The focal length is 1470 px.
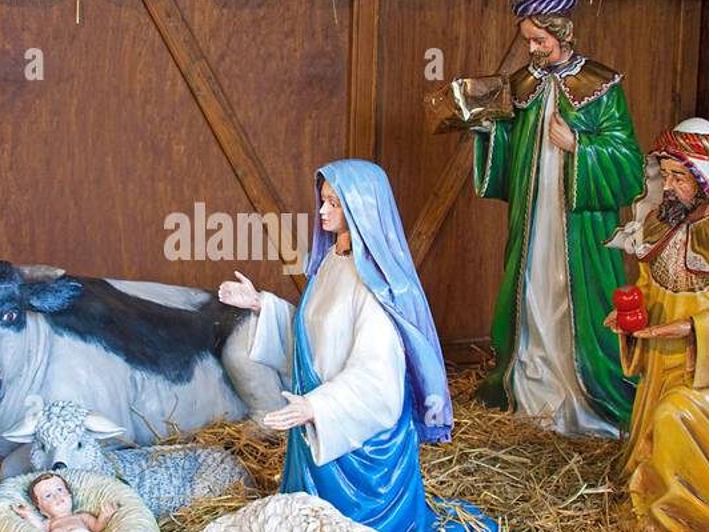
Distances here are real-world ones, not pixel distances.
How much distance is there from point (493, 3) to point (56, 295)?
313cm

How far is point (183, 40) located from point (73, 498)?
119 inches

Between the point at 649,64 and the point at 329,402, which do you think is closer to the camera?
the point at 329,402

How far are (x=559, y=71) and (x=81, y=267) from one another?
2433 millimetres

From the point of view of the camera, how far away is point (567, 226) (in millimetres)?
6809

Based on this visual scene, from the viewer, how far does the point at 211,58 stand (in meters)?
7.24

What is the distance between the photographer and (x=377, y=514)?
484 centimetres

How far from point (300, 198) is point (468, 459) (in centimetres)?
185

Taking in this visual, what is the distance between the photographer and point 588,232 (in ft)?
22.1

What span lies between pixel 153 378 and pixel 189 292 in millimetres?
548

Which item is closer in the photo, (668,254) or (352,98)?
(668,254)

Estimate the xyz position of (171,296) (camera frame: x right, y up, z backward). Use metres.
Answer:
(-0.82, -0.14, -6.54)

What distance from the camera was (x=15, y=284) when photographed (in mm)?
5715

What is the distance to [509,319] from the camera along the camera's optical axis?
6.98 meters

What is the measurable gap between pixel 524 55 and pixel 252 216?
5.75 ft

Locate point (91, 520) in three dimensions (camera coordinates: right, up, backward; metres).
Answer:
(-0.83, -0.81, -4.61)

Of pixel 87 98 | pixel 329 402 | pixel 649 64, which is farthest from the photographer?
pixel 649 64

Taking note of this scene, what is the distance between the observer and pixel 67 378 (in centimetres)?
592

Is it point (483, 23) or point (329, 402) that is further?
point (483, 23)

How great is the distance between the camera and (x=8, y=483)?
4779 millimetres

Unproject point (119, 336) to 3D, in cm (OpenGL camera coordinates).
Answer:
(-100, -30, -616)

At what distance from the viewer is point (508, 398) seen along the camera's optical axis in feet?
23.0

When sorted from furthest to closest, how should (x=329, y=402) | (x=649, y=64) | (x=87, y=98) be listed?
(x=649, y=64), (x=87, y=98), (x=329, y=402)
